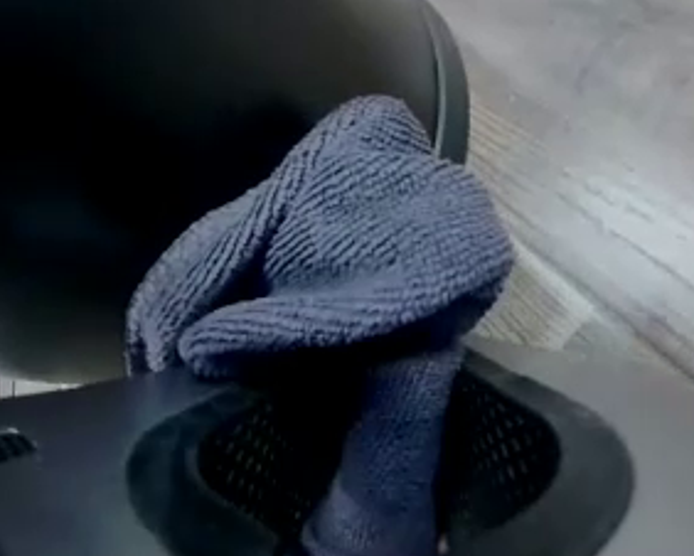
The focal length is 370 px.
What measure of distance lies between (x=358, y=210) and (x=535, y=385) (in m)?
0.054

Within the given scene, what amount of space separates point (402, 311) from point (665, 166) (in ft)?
0.272

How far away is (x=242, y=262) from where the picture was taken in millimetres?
81

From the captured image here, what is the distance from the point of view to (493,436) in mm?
82

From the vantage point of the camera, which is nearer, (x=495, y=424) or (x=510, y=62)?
(x=495, y=424)

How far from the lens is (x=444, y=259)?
7.5 cm

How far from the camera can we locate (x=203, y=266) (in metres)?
0.080

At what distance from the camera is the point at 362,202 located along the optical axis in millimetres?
77

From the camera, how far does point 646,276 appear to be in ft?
0.273

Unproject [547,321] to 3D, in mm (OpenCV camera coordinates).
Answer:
(56, 15, 100)

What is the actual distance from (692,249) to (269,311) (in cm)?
10.4

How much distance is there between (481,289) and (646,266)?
4.9 centimetres

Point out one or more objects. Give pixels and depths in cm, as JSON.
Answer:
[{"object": "cloth", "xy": [328, 252], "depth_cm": 7.8}]

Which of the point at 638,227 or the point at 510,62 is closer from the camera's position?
the point at 638,227

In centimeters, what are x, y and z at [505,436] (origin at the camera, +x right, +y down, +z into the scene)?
(3.2, 3.5, 7.8)

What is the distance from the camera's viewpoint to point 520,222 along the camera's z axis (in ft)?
0.349

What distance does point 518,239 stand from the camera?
4.20 inches
